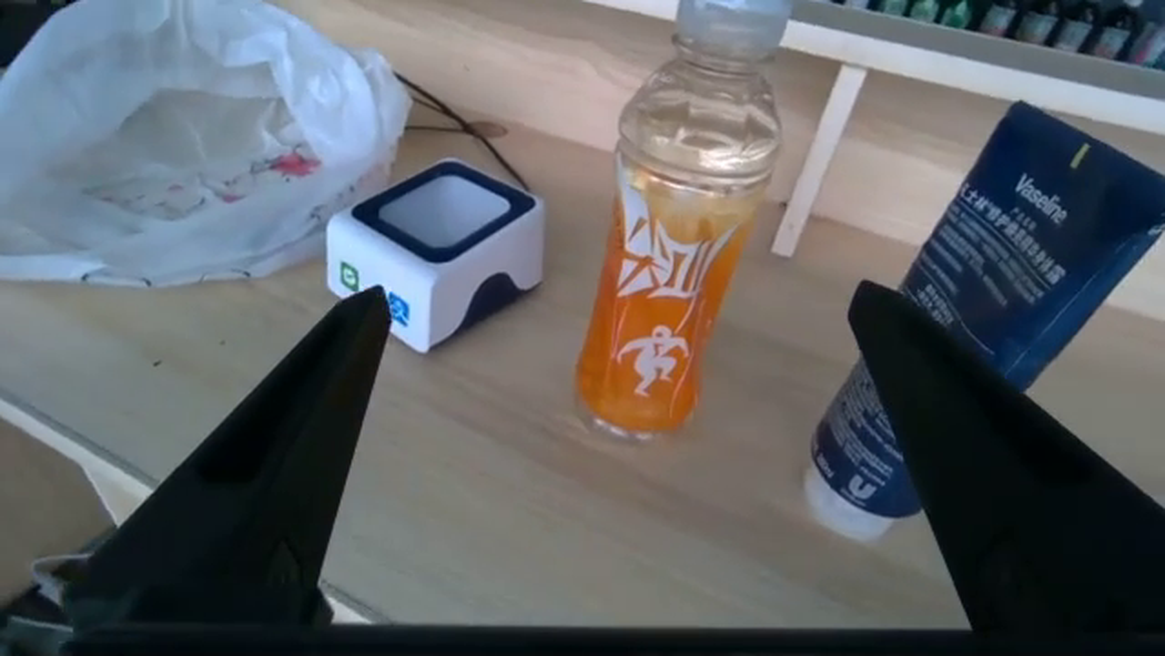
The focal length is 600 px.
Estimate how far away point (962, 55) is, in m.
0.390
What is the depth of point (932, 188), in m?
0.491
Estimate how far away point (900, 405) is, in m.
0.107
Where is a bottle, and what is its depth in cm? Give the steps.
Location: (688, 237)
Opposite edges: (614, 202), (752, 226)
Size in the image = √((752 − 614)² + (226 − 202)²) = 140 px
True size ≈ 5.9 cm
Depth = focal length × true size ÷ size in the image = 600 × 5.9 ÷ 140 = 25.3 cm
